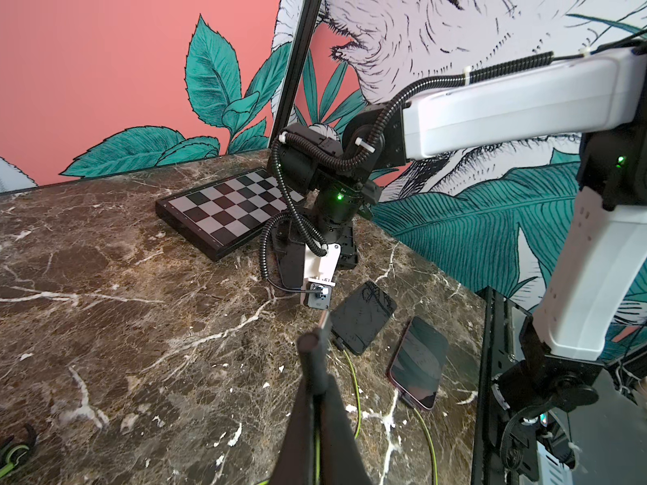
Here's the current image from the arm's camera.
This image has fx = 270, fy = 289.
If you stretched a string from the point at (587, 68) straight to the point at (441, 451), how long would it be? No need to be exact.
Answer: ~41 cm.
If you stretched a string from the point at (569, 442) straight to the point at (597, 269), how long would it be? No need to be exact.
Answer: ~31 cm.
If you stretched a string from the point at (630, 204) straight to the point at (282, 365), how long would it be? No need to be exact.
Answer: ~39 cm.
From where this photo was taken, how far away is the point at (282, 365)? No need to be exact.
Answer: ~36 cm.
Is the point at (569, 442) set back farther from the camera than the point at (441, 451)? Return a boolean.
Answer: True
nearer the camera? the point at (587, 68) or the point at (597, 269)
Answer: The point at (587, 68).
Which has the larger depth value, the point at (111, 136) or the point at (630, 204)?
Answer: The point at (111, 136).
